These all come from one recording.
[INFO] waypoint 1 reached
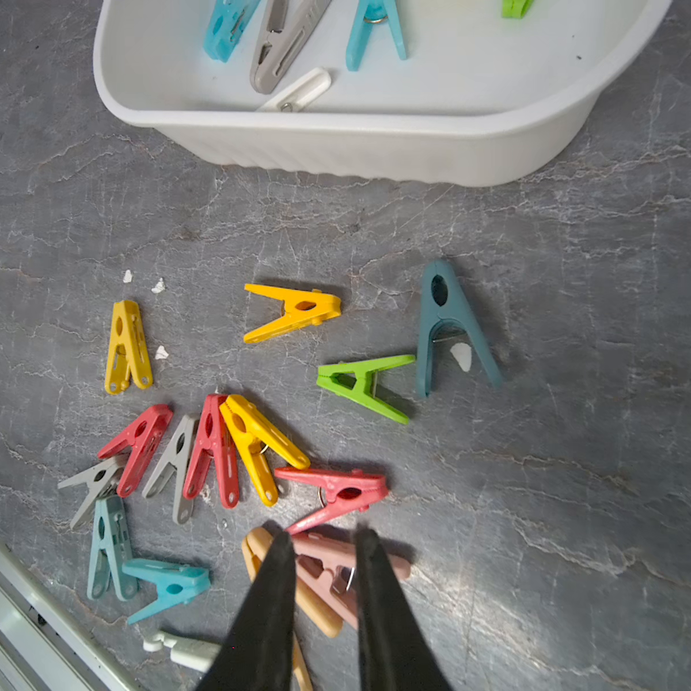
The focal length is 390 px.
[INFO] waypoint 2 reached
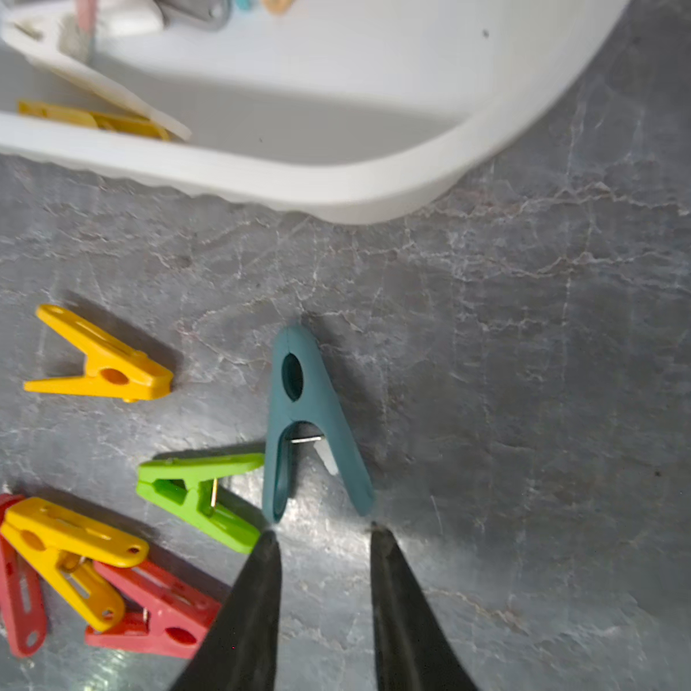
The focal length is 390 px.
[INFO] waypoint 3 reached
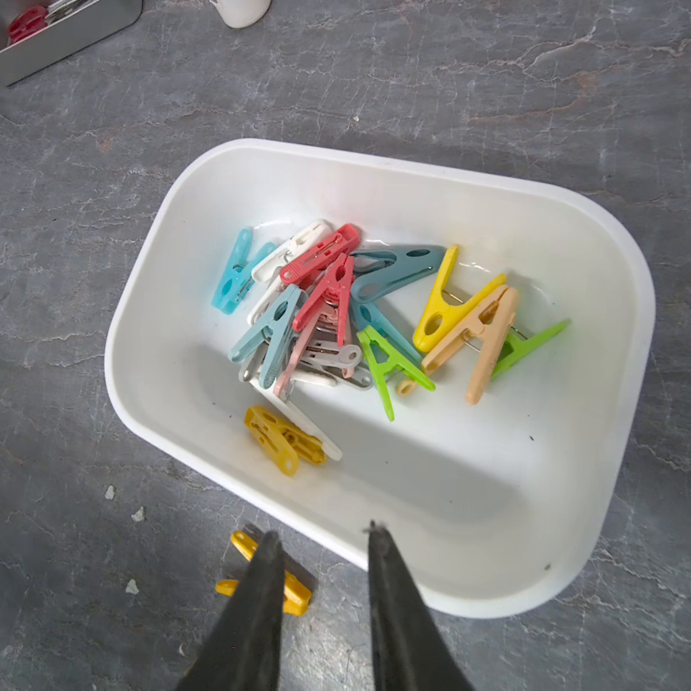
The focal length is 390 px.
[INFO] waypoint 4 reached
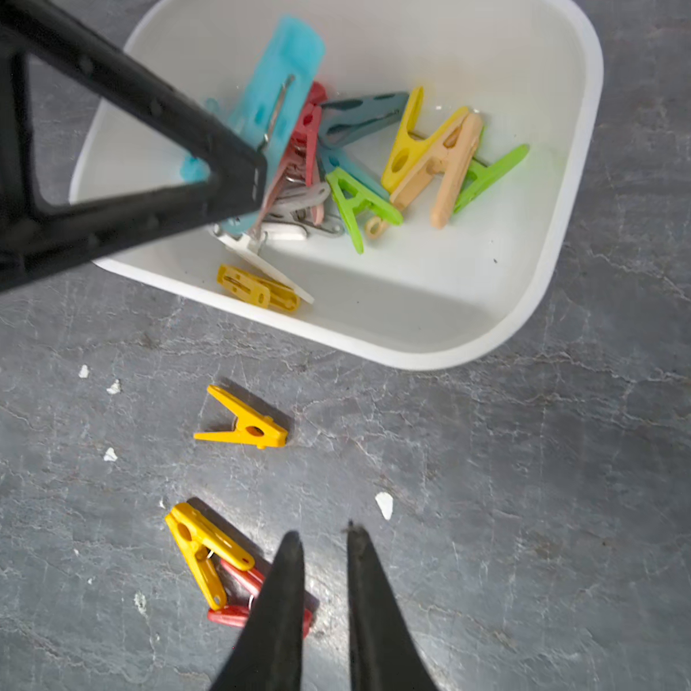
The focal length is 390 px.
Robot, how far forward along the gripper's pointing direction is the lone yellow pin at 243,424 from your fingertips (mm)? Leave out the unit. 114
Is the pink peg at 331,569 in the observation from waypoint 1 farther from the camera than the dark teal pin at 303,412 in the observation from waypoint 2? yes
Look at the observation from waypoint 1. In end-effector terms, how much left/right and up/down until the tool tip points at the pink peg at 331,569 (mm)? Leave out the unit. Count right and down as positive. 6, 78
